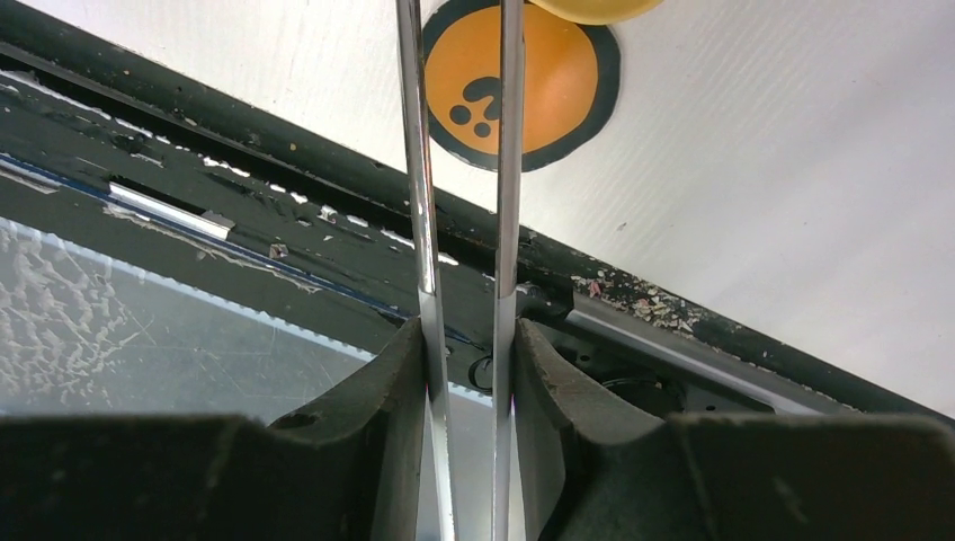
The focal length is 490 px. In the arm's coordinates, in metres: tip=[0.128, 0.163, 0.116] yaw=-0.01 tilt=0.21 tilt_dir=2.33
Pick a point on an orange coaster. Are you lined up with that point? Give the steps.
Orange coaster: pixel (571, 76)
Where the gripper would land: (506, 151)
Error right in the image: about 0.027 m
Error up in the image: about 0.037 m
Image right, in the arm's axes = (cos(yaw), sin(yaw)) = (cos(-0.01), sin(-0.01)) = (1.000, -0.010)
Image up, in the arm's axes = (-sin(yaw), cos(yaw)) = (0.010, 1.000)
Move = error right * image right + error up * image up = 0.027 * (1.000, -0.010) + 0.037 * (0.010, 1.000) = (0.027, 0.037) m
Goal = tip + move = (0.128, 0.163) + (0.027, 0.037) = (0.155, 0.200) m
Length of the move = sqrt(0.027^2 + 0.037^2) = 0.046 m
Lined up (within 0.02 m)? 0.046 >= 0.02, so no
